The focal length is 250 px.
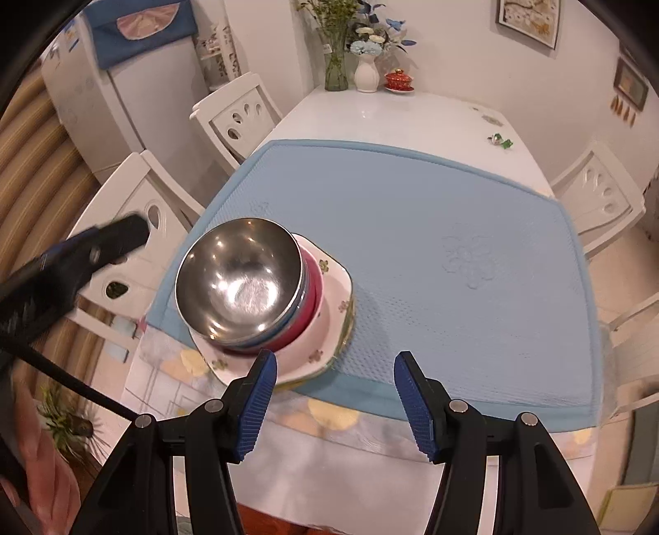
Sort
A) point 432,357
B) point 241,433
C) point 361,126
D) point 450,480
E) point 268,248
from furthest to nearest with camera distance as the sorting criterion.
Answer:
point 361,126 > point 432,357 > point 268,248 > point 241,433 > point 450,480

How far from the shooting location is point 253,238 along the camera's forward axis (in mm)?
220

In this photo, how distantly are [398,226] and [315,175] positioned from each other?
193 mm

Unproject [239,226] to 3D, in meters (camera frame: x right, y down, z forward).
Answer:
(-0.084, -0.056, 0.217)

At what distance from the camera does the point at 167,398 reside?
27.0cm

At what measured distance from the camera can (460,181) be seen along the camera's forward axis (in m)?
0.42

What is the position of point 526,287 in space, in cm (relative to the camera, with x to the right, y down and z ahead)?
(29.5, 0.0, 30.1)

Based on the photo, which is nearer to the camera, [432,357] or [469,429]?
[469,429]

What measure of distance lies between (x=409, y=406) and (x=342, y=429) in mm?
184

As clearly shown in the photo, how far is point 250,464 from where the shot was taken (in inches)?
9.10

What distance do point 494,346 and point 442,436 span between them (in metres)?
0.27

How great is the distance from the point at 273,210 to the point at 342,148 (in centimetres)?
22.4

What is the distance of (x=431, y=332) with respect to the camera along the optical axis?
28.8cm

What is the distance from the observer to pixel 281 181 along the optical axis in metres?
0.44

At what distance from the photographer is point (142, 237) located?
0.319 ft

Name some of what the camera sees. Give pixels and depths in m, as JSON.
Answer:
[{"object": "blue mat", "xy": [432, 246], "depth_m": 0.347}, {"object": "white floral plate", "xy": [329, 329], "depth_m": 0.253}, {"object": "red bowl", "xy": [311, 301], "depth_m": 0.223}, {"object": "steel bowl", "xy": [241, 280], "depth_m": 0.225}]

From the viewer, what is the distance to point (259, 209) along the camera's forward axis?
41.0 centimetres

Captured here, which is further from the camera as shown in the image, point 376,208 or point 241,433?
point 376,208
